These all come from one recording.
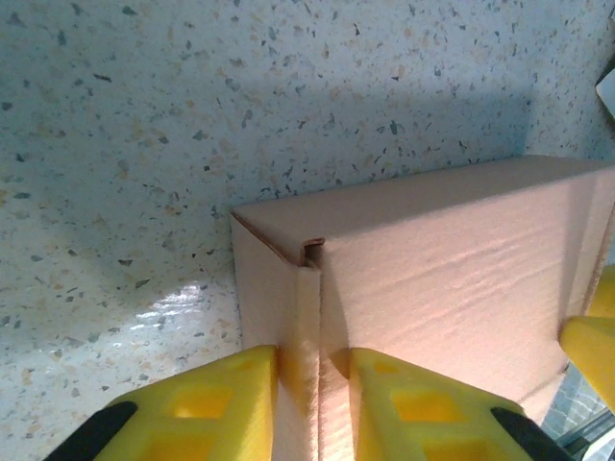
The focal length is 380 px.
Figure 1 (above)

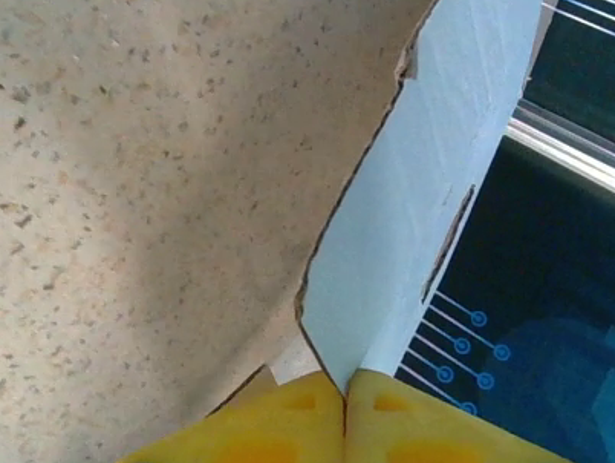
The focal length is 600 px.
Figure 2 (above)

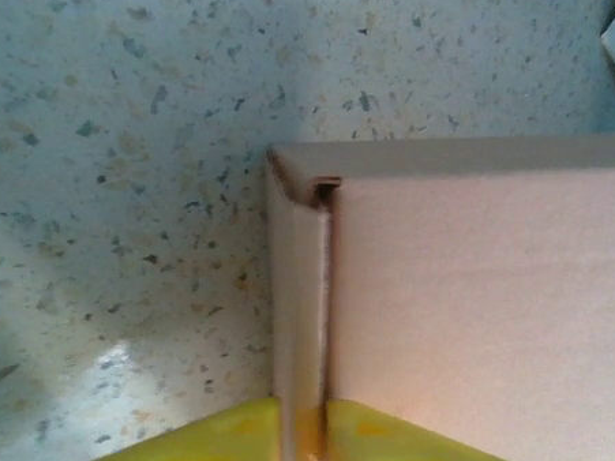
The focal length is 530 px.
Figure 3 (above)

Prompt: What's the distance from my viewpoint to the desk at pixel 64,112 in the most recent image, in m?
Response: The z-distance from the camera to the desk at pixel 64,112 in the most recent image is 0.082 m.

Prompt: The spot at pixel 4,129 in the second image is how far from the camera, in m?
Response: The z-distance from the camera to the spot at pixel 4,129 in the second image is 0.109 m.

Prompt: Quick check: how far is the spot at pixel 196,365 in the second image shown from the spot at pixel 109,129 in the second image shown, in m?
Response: Between the spot at pixel 196,365 in the second image shown and the spot at pixel 109,129 in the second image shown, the distance is 0.148 m.

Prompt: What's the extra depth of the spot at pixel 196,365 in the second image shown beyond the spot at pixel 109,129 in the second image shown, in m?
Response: Measured from the camera, the spot at pixel 196,365 in the second image shown sits behind the spot at pixel 109,129 in the second image shown by 0.125 m.

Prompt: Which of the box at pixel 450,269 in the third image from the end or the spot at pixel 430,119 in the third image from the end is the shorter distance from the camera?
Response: In the depth comparison of the box at pixel 450,269 in the third image from the end and the spot at pixel 430,119 in the third image from the end, the closer one is the box at pixel 450,269 in the third image from the end.

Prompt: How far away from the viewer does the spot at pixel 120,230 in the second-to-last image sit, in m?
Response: In camera coordinates, the spot at pixel 120,230 in the second-to-last image has a depth of 0.157 m.

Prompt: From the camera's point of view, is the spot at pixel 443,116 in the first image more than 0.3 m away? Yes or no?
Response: no

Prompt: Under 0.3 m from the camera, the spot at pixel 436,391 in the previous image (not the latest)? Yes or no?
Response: no

